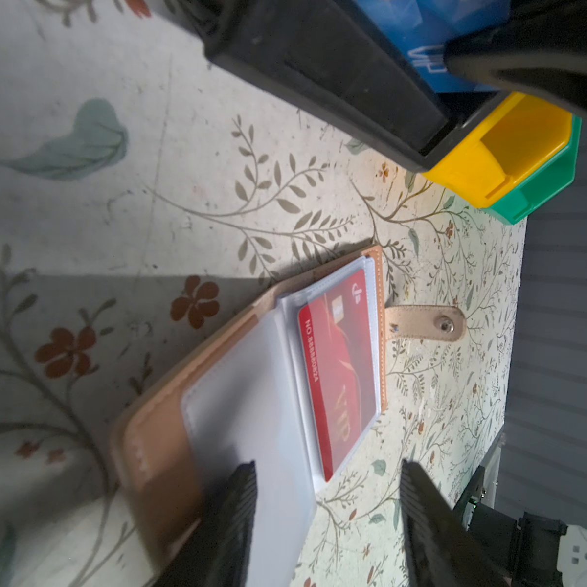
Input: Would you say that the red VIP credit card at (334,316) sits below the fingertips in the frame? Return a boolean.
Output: false
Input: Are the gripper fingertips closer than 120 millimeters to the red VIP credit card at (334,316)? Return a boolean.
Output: true
